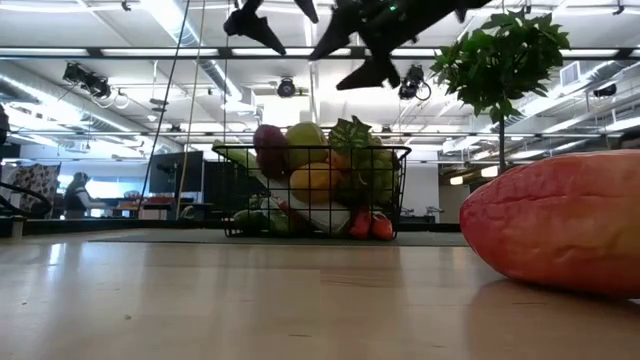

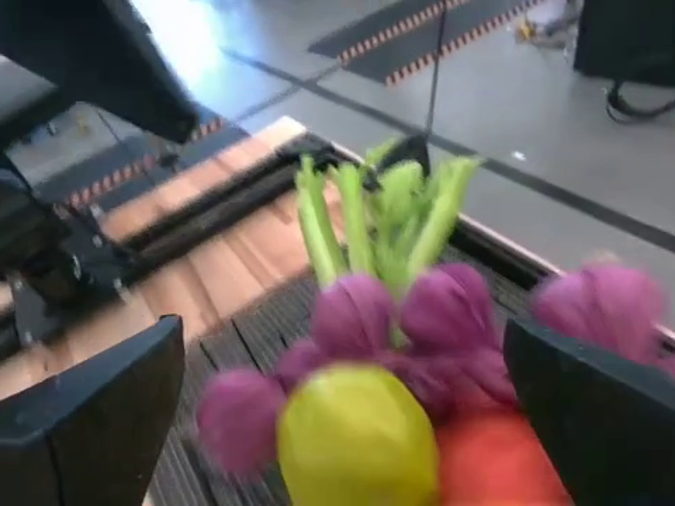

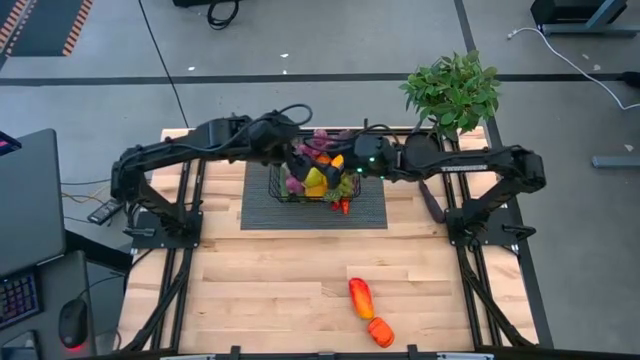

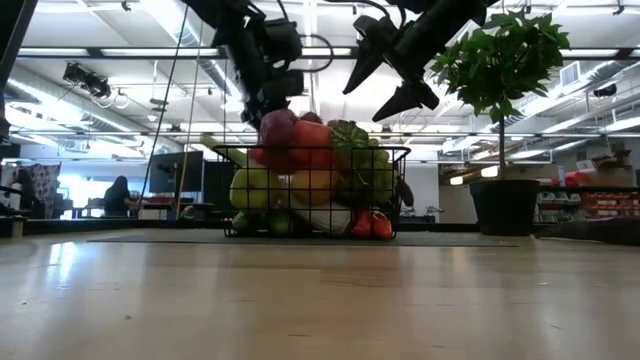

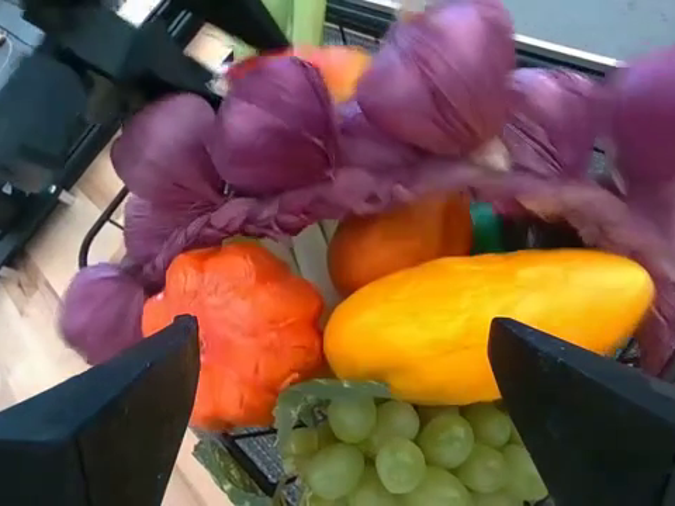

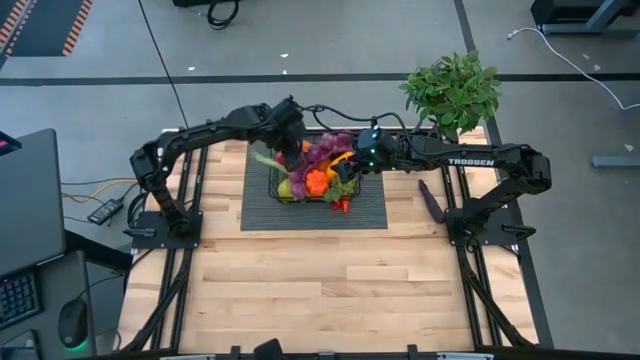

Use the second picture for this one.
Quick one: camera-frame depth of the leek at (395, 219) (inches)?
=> 13.2 inches
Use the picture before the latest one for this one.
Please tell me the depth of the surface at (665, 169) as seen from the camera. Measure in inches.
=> 6.5 inches
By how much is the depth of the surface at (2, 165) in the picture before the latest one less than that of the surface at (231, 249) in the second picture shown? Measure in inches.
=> 16.2 inches
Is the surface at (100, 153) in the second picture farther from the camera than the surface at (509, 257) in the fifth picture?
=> Yes
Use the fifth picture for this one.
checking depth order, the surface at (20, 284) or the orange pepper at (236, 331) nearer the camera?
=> The orange pepper at (236, 331)
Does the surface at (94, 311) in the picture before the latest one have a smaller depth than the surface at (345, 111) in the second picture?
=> Yes
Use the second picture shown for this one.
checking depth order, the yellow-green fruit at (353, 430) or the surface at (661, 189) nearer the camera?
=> The yellow-green fruit at (353, 430)
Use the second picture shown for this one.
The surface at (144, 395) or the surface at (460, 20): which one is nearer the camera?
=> The surface at (144, 395)
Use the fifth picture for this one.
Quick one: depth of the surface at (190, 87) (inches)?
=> 7.3 inches
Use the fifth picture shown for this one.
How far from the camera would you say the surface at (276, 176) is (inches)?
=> 7.2 inches
